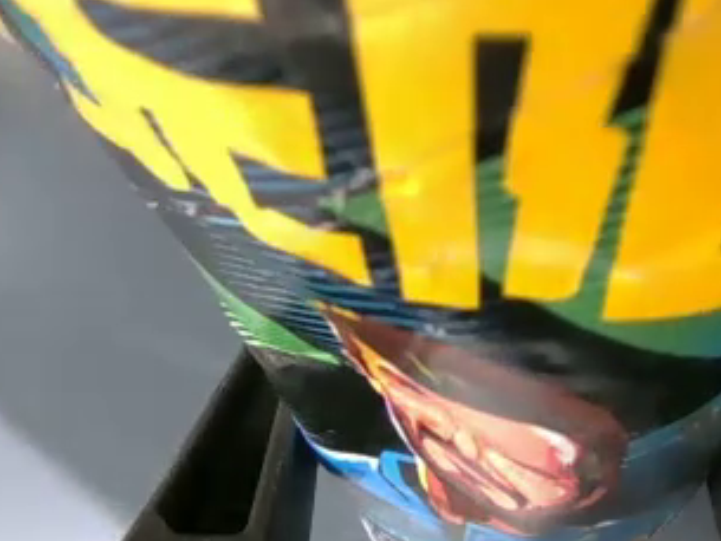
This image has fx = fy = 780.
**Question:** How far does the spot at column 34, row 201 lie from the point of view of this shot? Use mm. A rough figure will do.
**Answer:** Roughly 334 millimetres

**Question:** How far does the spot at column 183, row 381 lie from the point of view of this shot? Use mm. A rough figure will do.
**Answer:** Roughly 280 millimetres

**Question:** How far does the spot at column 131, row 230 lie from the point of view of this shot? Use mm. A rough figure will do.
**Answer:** Roughly 318 millimetres

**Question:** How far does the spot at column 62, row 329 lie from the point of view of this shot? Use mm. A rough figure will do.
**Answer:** Roughly 300 millimetres

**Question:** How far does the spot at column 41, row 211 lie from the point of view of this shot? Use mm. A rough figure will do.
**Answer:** Roughly 331 millimetres

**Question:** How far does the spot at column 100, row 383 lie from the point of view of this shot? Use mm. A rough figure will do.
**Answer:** Roughly 286 millimetres

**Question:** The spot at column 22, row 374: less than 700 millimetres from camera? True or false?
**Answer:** True

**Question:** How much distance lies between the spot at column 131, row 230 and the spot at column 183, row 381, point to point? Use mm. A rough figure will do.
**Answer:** Roughly 72 millimetres

